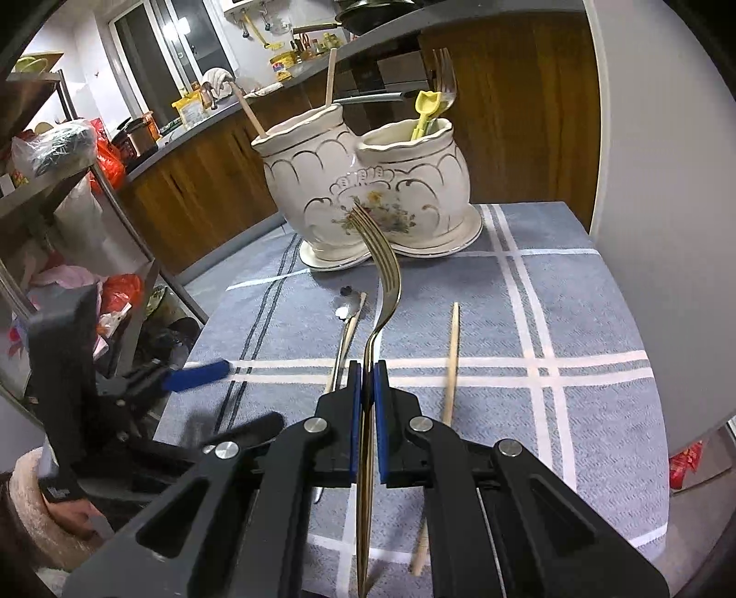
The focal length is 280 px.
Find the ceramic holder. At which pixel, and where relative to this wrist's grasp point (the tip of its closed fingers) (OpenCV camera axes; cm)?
(368,193), offset (0.2, -12.1, 8.2)

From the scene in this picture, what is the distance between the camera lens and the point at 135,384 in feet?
0.507

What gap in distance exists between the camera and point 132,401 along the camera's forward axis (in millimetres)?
136

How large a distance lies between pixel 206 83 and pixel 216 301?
1.335 m

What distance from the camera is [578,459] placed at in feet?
0.362

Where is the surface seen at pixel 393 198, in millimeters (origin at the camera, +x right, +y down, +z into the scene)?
(22, -79, 204)

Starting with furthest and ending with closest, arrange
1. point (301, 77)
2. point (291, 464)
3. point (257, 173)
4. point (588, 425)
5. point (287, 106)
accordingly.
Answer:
1. point (257, 173)
2. point (287, 106)
3. point (301, 77)
4. point (588, 425)
5. point (291, 464)

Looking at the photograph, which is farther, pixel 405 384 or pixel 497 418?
pixel 405 384

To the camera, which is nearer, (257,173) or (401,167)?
(401,167)

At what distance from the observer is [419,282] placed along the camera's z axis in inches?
9.75

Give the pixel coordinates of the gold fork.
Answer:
(384,276)

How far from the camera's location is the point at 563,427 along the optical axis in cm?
12.8

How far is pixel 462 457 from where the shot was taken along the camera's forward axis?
64mm

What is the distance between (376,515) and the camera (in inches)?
5.13

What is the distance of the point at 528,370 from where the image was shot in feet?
0.530

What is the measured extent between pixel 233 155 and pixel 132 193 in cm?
62.2

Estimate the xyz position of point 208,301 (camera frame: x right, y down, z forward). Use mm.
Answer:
(-804, -2, 1307)

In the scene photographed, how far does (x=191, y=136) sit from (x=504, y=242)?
151.9cm

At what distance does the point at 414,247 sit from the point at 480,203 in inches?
17.31
